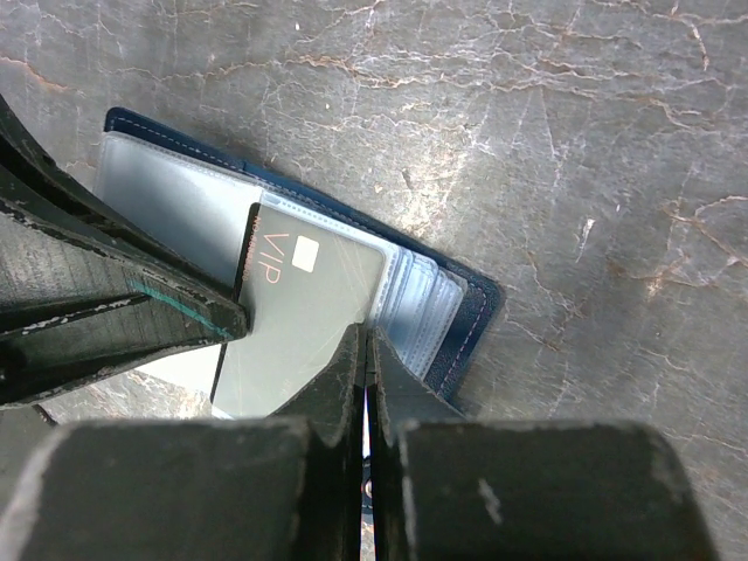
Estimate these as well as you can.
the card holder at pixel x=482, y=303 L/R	Right.
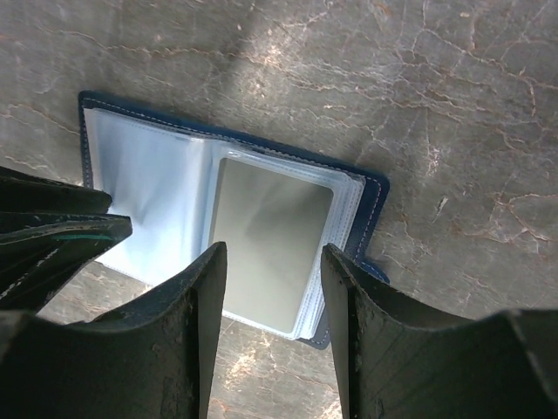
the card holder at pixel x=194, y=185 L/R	Left.
